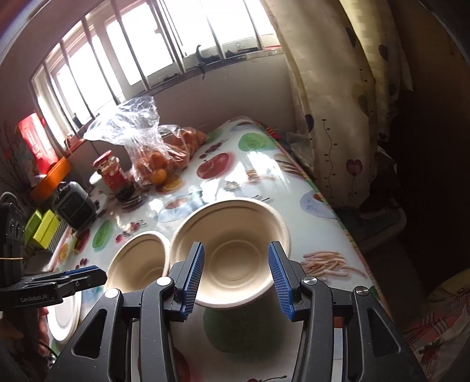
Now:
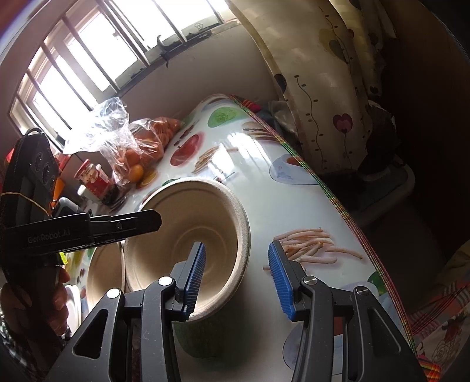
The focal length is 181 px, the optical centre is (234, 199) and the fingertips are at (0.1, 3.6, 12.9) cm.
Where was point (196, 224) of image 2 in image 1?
[238, 237]
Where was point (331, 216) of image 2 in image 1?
[345, 244]
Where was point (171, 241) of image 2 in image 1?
[210, 249]
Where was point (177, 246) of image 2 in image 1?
[215, 254]
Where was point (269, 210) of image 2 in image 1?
[299, 234]
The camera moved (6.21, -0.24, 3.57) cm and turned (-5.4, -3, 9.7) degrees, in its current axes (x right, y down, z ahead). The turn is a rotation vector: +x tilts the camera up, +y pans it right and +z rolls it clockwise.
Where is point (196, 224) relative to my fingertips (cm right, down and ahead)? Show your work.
Match in image 1: (238, 237)
Lens distortion: small
Corrected for the turn = (238, 237) rotated by (5.4, 3, -9.7) degrees = (252, 218)
Parallax in x = 252 − 196 = 56 px
Pixels from centre = 252 − 234 = 18 px
Depth = (focal length × move right − pixels from centre × move ahead) ÷ parallax = (181 × 6.21 − 18 × 3.57) ÷ 56 = (1124.01 − 64.26) ÷ 56 = 1059.75 ÷ 56 = 18.9 cm
Right of the camera = (x − centre x) × depth ÷ focal length = (196 − 234) × 18.9 ÷ 181 = -4.0 cm
Down from the camera = (y − centre y) × depth ÷ focal length = (224 − 199) × 18.9 ÷ 181 = 2.6 cm
Offset = (right, down, depth) − fingertips = (-4.0, 2.6, 18.9) − (0.1, 3.6, 12.9) = (-4.1, -1.0, 6.0) cm
If I closed now, would that point be between the fingertips? no
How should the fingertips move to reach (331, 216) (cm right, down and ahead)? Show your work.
Match in image 1: (345, 244)
Lens distortion: too large to triangulate
Depth by eye ≈ 14.4 cm
Right of the camera ≈ 8.6 cm
Down from the camera ≈ 1.5 cm
Offset = (right, down, depth) − fingertips = (8.6, 1.5, 14.4) − (0.1, 3.6, 12.9) = (8.5, -2.1, 1.5) cm
If I closed now, would that point be between the fingertips? no
